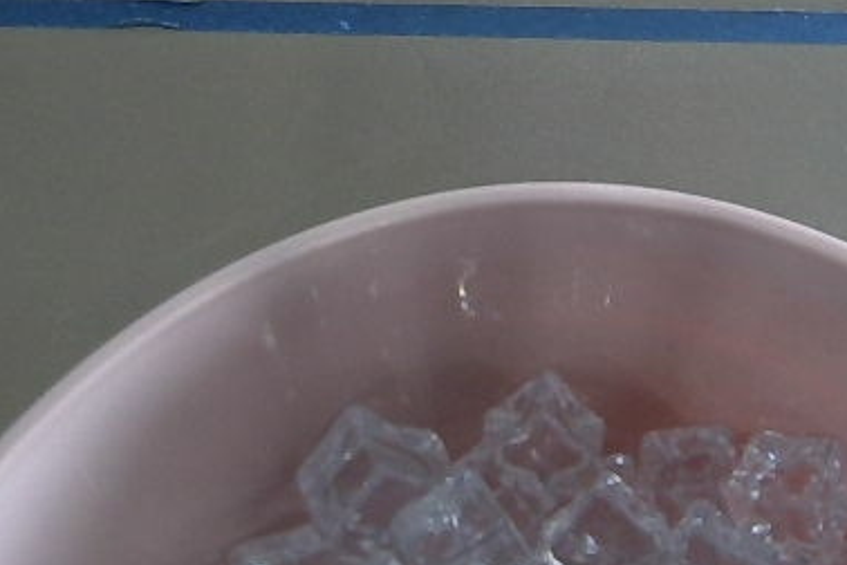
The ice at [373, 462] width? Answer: That'd be about 0.024 m.
